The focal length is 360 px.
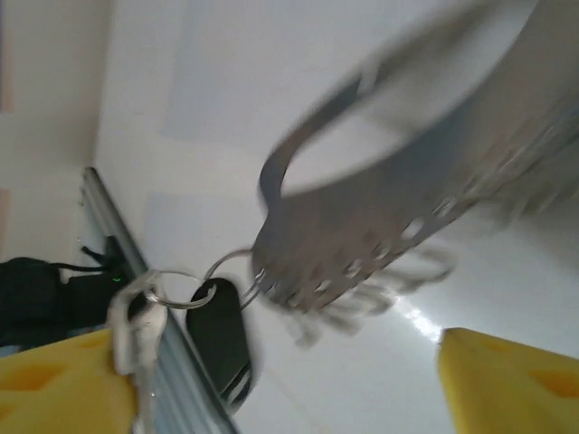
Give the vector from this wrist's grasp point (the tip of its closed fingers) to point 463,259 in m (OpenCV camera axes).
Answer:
(0.068, -0.017, 0.045)

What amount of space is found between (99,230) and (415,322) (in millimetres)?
537

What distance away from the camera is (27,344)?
35.0 cm

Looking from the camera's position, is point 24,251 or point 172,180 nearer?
point 172,180

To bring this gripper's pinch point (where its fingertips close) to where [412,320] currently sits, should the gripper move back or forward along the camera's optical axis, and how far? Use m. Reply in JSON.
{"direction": "forward", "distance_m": 0.062}

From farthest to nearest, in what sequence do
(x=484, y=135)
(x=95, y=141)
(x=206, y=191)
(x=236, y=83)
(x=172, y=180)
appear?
1. (x=95, y=141)
2. (x=172, y=180)
3. (x=206, y=191)
4. (x=236, y=83)
5. (x=484, y=135)

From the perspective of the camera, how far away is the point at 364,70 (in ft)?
0.573

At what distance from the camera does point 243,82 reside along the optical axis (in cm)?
25.5

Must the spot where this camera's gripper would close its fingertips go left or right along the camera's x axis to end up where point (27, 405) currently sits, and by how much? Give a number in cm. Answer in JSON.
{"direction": "left", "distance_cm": 4.4}

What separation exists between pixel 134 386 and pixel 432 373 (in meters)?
0.119

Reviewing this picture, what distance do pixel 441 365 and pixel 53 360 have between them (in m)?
0.092

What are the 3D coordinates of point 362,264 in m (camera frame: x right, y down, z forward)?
(0.030, 0.019, 0.145)

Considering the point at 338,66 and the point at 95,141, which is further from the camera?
the point at 95,141

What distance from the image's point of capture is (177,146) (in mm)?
341

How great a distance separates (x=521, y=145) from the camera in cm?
11.0

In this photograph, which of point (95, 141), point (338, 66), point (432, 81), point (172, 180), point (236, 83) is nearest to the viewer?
point (432, 81)

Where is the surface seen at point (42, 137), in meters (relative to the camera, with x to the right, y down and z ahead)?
(-0.406, -0.131, 0.583)

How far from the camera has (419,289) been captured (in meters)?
0.153

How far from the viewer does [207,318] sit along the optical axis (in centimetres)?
29.8

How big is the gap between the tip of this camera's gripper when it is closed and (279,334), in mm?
139

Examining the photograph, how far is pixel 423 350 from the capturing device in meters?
0.151

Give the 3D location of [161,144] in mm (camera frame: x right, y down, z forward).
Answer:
(-133, -77, 373)

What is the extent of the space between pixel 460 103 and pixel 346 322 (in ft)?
0.377

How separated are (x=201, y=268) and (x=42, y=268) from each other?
206 millimetres

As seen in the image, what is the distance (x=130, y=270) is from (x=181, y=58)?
258 mm

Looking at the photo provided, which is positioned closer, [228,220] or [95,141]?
[228,220]

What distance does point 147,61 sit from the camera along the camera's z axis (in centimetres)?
40.8
